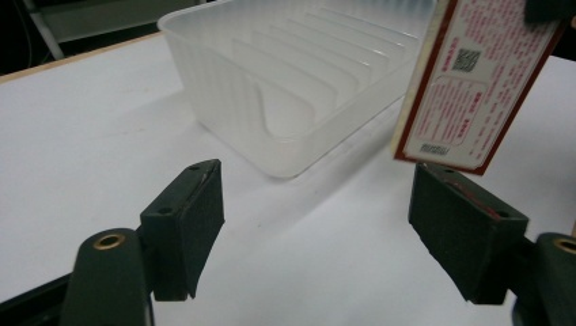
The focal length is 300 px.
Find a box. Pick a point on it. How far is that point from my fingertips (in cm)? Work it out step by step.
Where the fingertips would meet: pixel (313, 182), depth: about 11.4 cm
Box: pixel (468, 82), depth: about 15.8 cm
Ahead = object depth - fingertip depth = 15.8 - 11.4 = 4.4 cm
Right of the fingertips: about 8.7 cm
Down from the fingertips: about -5.1 cm
Total distance = sqrt(ahead^2 + right^2 + down^2) = sqrt(4.4^2 + 8.7^2 + (-5.1)^2) = 11.0 cm
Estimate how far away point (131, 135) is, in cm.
27.0
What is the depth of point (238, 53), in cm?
27.7
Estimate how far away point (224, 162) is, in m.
0.249
